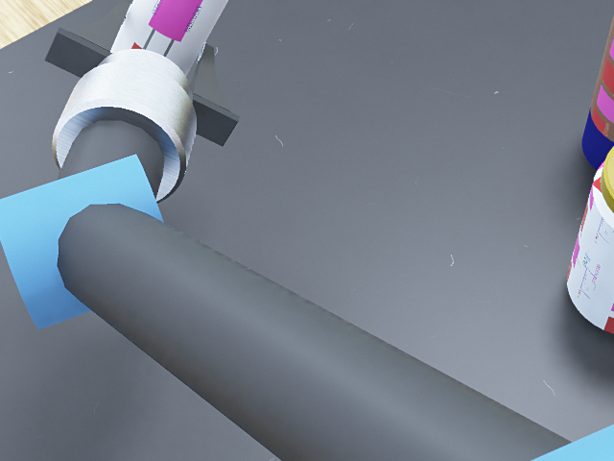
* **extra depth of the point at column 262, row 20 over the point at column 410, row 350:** 20.7 cm
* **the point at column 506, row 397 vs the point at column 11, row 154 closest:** the point at column 506, row 397
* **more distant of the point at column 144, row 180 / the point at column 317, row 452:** the point at column 144, row 180
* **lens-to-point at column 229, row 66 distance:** 87.7 cm
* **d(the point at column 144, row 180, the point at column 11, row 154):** 39.0 cm
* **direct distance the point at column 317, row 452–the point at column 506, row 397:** 40.5 cm
